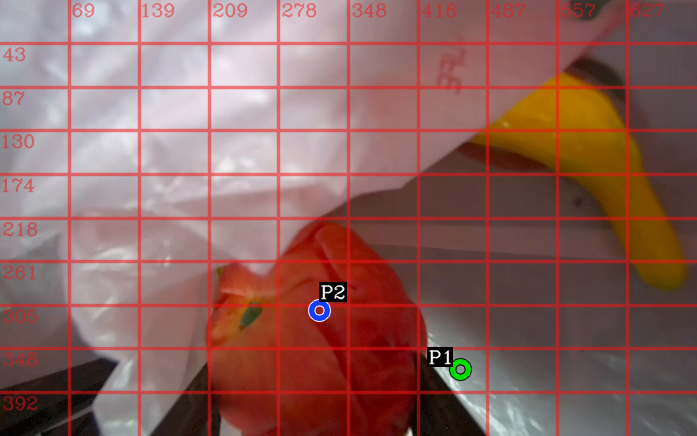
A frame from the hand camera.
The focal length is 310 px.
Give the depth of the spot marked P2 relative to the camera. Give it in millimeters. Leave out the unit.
75
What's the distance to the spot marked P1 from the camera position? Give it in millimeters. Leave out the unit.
134
